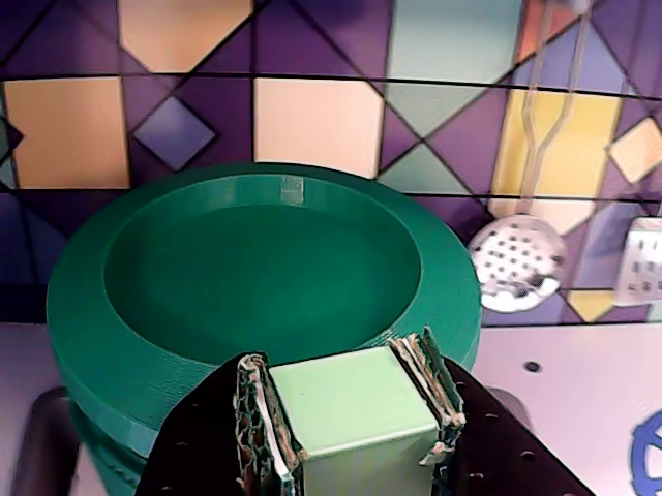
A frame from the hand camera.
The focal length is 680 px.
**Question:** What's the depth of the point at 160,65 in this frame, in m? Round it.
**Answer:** 0.32

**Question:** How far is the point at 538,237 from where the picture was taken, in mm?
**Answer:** 367

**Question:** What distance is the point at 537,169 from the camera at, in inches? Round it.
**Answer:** 14

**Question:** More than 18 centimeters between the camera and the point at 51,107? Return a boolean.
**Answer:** True

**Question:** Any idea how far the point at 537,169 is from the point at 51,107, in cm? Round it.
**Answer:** 25

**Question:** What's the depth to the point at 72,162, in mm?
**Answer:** 334

